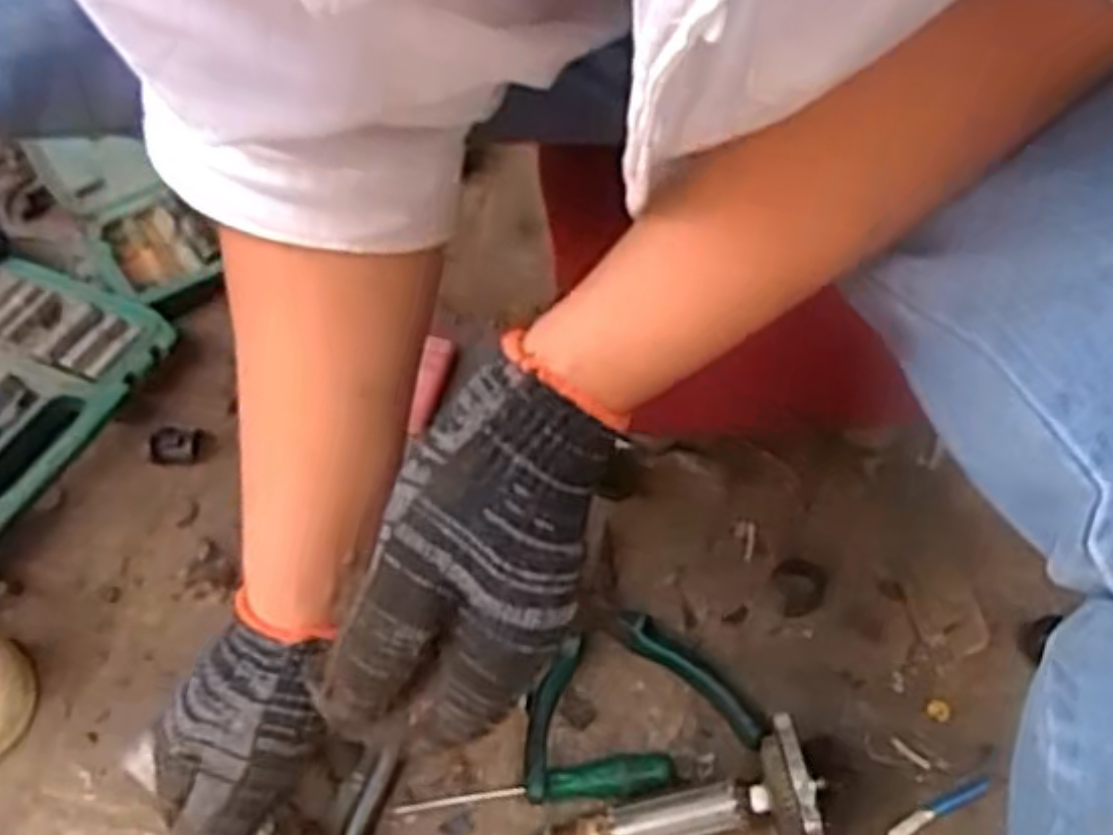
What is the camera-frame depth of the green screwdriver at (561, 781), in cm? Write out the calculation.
Edges: (399, 817), (674, 762)
True size across the view: about 14.7 cm
Size in the image = sqrt((674 - 399)^2 + (817 - 762)^2) = 280 px
Focal length: about 1140 px
Depth = focal length * true size / size in the image = 1140 * 14.7 / 280 = 59.9 cm
